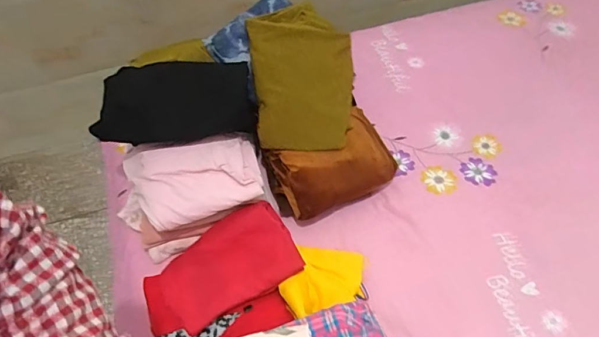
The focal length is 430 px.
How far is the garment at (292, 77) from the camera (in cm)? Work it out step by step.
Endpoints: (300, 3), (299, 150)
True size: about 26.9 cm
Size in the image = sqrt((300 - 299)^2 + (150 - 3)^2) = 147 px
Depth = focal length * true size / size in the image = 430 * 26.9 / 147 = 78.7 cm
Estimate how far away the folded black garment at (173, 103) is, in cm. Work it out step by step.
Endpoints: (89, 127), (257, 120)
True size: about 29.8 cm
Size in the image = sqrt((257 - 89)^2 + (127 - 120)^2) = 168 px
Depth = focal length * true size / size in the image = 430 * 29.8 / 168 = 76.3 cm
